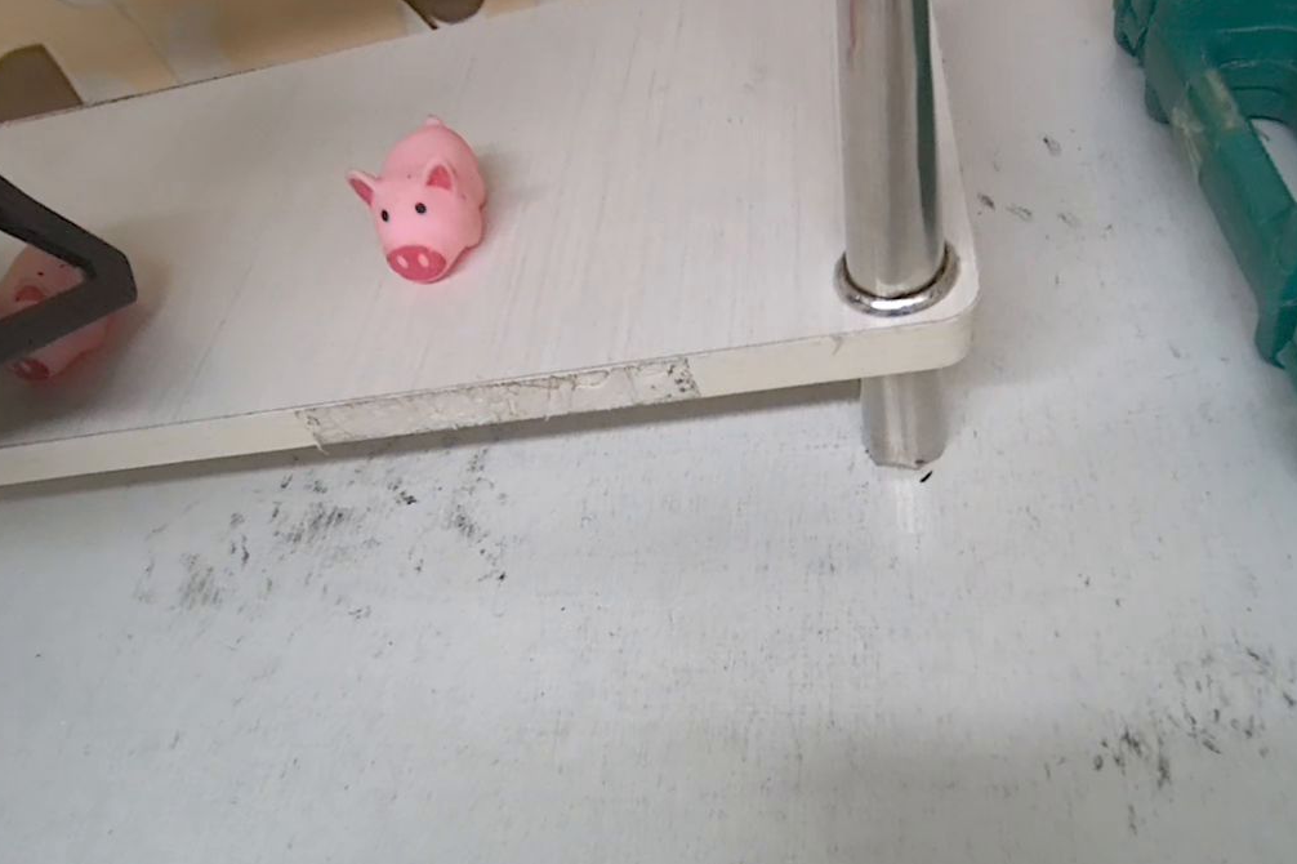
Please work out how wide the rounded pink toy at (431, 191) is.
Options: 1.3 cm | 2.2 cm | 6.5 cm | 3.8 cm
3.8 cm
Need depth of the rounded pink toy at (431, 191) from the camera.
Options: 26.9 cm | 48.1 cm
26.9 cm
